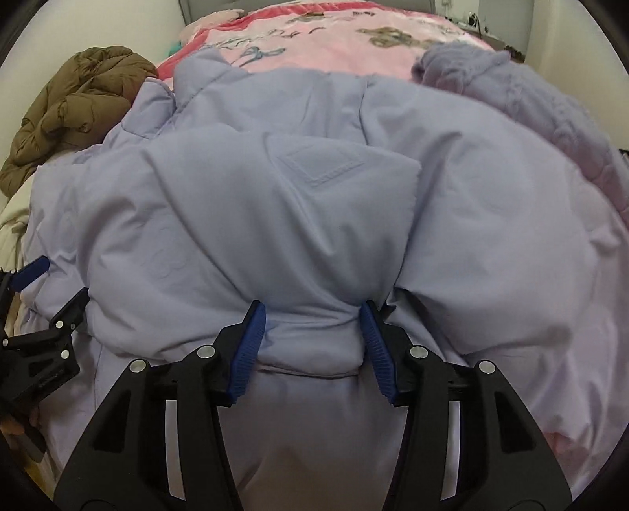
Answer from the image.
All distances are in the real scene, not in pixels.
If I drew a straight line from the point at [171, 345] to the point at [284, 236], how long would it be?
7.8 cm
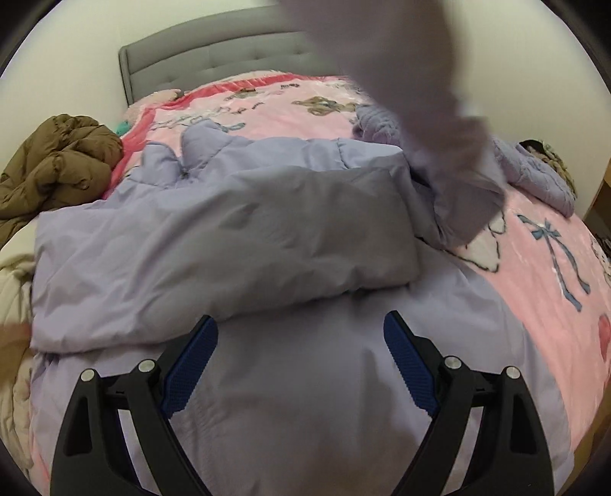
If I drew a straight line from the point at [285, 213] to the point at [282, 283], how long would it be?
5.3 cm
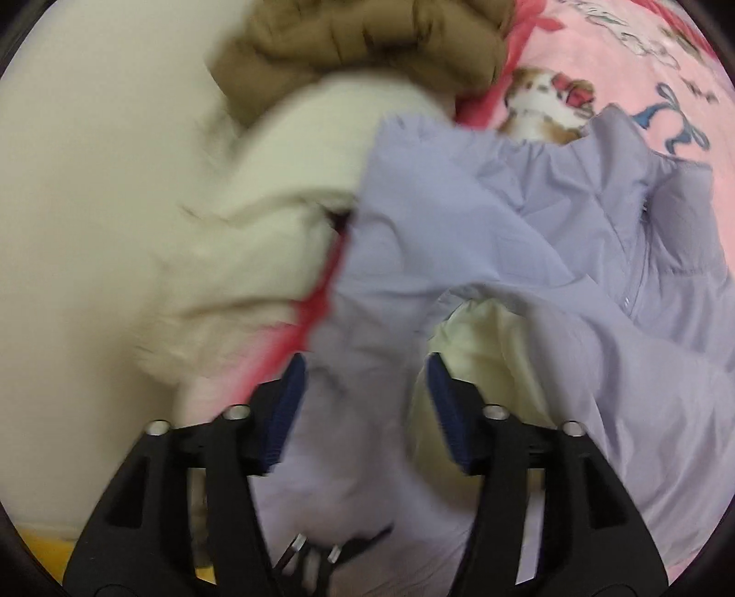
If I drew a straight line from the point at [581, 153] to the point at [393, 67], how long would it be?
20.9 cm
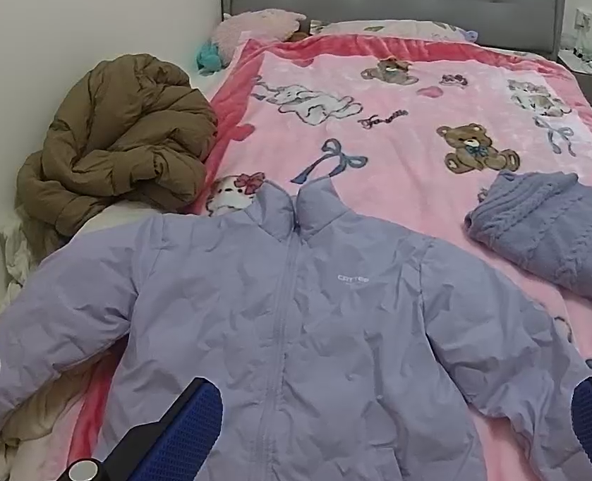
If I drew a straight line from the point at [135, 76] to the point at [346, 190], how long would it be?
55.2 cm
